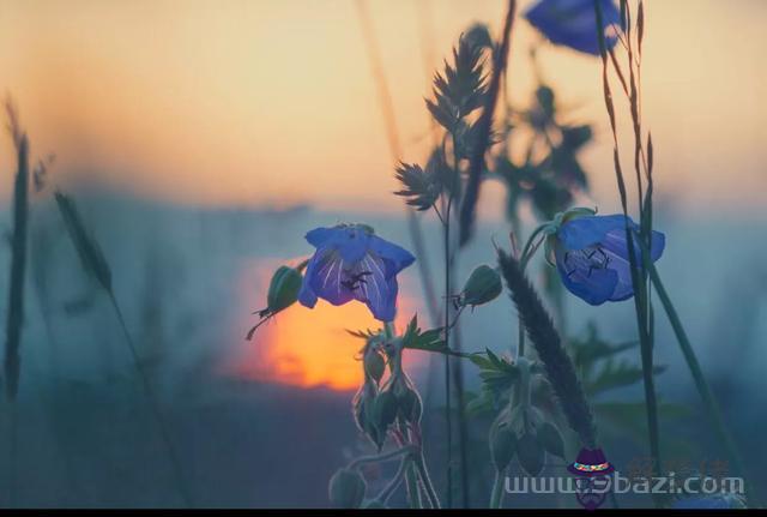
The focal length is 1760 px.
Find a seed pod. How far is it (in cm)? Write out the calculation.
Pixel: (502, 444)
Opposite edges: (502, 421), (502, 469)
Size in pixels = 469 - 421 = 48 px
True size ≈ 1.5 cm
Distance from the camera = focal length * true size / size in pixels = 1760 * 1.5 / 48 = 55.0 cm
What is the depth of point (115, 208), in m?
0.731
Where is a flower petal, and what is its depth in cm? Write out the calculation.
Pixel: (590, 229)
Opposite edges: (557, 238), (633, 221)
Size in pixels = sqrt((633 - 557)^2 + (238 - 221)^2) = 78 px
True size ≈ 2.5 cm
Distance from the camera = focal length * true size / size in pixels = 1760 * 2.5 / 78 = 56.4 cm
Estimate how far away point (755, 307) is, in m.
0.651
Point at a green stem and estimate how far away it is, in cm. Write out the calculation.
Pixel: (447, 346)
Opposite edges: (450, 506), (457, 163)
Size in pixels = sqrt((457 - 450)^2 + (506 - 163)^2) = 343 px
True size ≈ 10.0 cm
Distance from the camera = focal length * true size / size in pixels = 1760 * 10.0 / 343 = 51.3 cm
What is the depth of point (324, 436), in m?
0.708
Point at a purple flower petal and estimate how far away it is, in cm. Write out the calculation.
Pixel: (586, 277)
Opposite edges: (556, 257), (611, 295)
Size in pixels = sqrt((611 - 556)^2 + (295 - 257)^2) = 67 px
True size ≈ 2.2 cm
Distance from the camera = focal length * true size / size in pixels = 1760 * 2.2 / 67 = 57.8 cm
